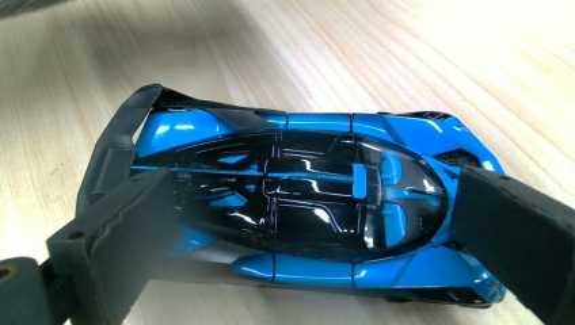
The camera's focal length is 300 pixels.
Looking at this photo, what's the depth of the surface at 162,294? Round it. The camera is 11cm from the surface at 162,294.
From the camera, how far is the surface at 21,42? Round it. Looks like 17cm.
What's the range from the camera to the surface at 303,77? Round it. About 15cm from the camera.
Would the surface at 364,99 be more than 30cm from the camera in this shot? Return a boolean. False
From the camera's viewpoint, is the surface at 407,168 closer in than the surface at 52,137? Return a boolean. True
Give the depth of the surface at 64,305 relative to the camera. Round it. 5cm, roughly.
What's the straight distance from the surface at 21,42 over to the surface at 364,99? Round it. I'd say 20cm.
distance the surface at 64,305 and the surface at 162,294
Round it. Approximately 7cm.
